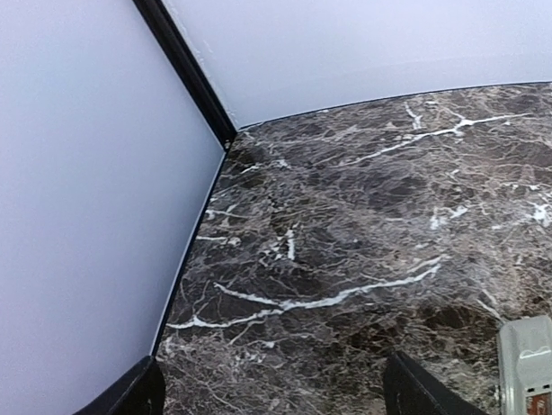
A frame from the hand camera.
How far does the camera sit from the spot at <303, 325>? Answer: 10.2 inches
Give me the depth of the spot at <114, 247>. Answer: 12.1 inches
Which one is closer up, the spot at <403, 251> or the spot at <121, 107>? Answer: The spot at <403, 251>
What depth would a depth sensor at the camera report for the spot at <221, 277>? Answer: 12.9 inches
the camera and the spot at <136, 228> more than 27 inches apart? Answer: Nope
